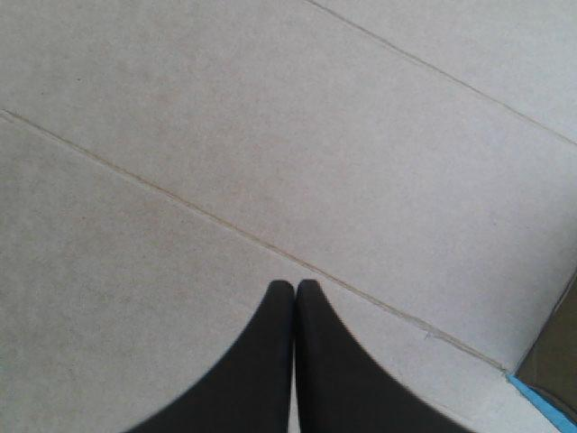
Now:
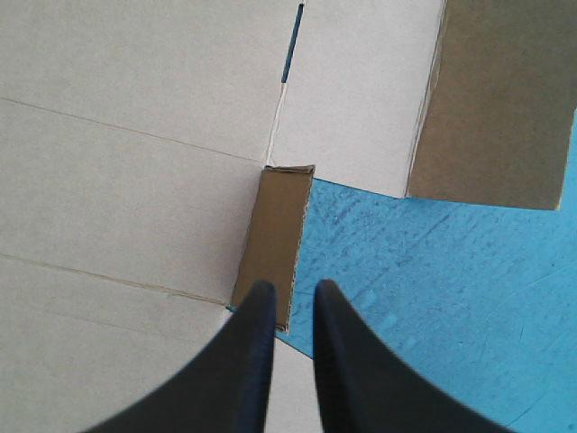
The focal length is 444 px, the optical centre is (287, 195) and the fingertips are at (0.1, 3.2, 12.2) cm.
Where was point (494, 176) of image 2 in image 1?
out of view
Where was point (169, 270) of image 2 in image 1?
[440, 300]
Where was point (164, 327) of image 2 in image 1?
[410, 377]
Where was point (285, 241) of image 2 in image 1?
out of view
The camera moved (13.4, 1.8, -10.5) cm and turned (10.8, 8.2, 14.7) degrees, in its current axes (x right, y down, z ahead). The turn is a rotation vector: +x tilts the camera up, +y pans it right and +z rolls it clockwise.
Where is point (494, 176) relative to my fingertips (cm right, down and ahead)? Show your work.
Match in image 1: out of view, so can't triangulate
Depth: about 29.1 cm
Right of the camera: about 13.4 cm
Down from the camera: about -1.2 cm
Offset = (right, down, depth) - fingertips = (13.4, -1.2, 29.1) - (0.1, 3.2, 12.2) = (13.3, -4.4, 16.9) cm
Between the fingers? no
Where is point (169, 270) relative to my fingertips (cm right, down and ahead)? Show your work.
Match in image 1: (440, 300)
Lens distortion: small
Corrected for the turn = (440, 300) rotated by (-10.8, -8.2, -14.7) degrees = (411, 350)
Parallax in x = 411 - 169 = 242 px
Pixels from centre = 411 - 287 = 124 px
Depth = (focal length * move right - pixels from centre * move ahead) / parallax = (444 * 13.4 - 124 * (-10.5)) / 242 = (5949.6 - (-1302)) / 242 = 7251.6 / 242 = 30.0 cm
Right of the camera = (x - centre x) * depth / focal length = (169 - 287) * 30.0 / 444 = -8.0 cm
Down from the camera = (y - centre y) * depth / focal length = (270 - 195) * 30.0 / 444 = 5.1 cm
Offset = (right, down, depth) - fingertips = (-8.0, 5.1, 30.0) - (0.1, 3.2, 12.2) = (-8.1, 1.9, 17.8) cm
Between the fingers? no
